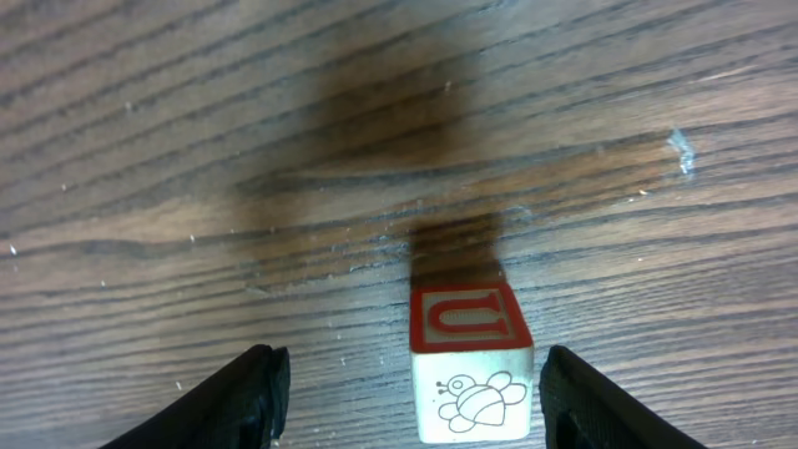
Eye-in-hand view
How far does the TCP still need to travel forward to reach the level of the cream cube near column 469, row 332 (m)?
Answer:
0.009 m
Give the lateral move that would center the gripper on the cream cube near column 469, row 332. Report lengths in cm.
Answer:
1.8 cm to the right
